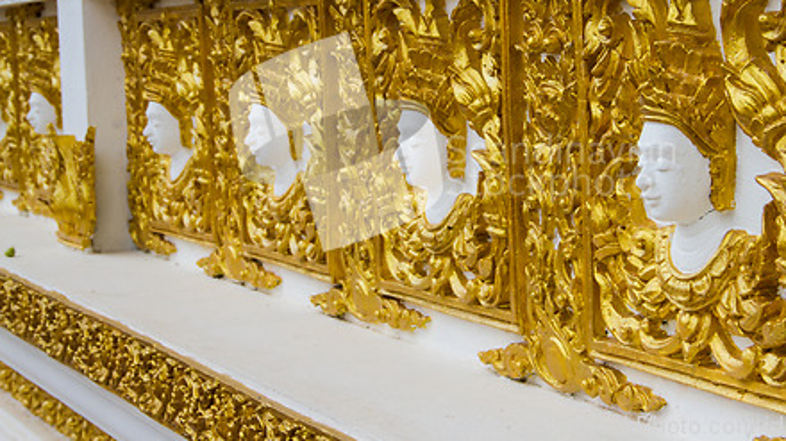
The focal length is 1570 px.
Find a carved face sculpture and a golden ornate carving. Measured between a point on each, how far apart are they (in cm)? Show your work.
Carved face sculpture: at (672, 175), depth: about 178.8 cm
Golden ornate carving: at (551, 172), depth: about 199.2 cm
Difference in the image plane: about 12.5 cm
Depth difference = 199.2 - 178.8 = 20.4 cm
Distance = sqrt(difference in the image plane^2 + depth difference^2) = sqrt(12.5^2 + 20.4^2) = 23.9 cm
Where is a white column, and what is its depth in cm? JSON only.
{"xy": [97, 106], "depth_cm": 309.0}
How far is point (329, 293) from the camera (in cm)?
245.3
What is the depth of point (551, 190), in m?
1.995
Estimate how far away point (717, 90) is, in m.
1.764
